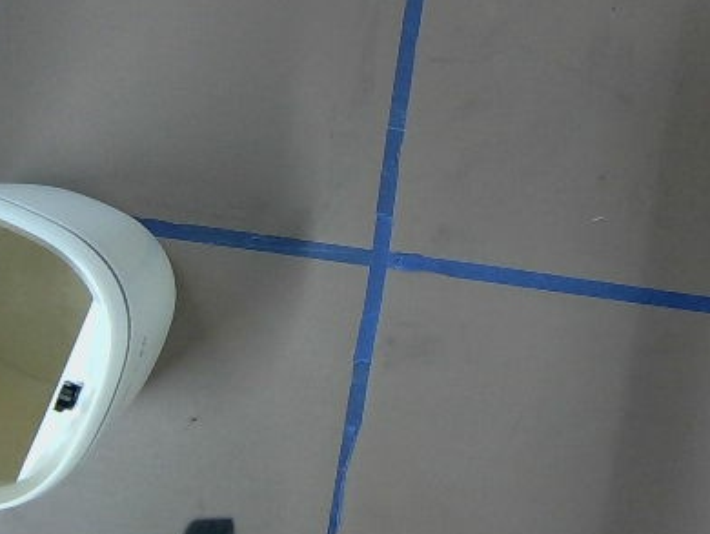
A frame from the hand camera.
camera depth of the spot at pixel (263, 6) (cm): 48
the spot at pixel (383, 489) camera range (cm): 51
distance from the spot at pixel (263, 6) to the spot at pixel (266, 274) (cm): 15
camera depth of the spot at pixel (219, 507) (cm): 52
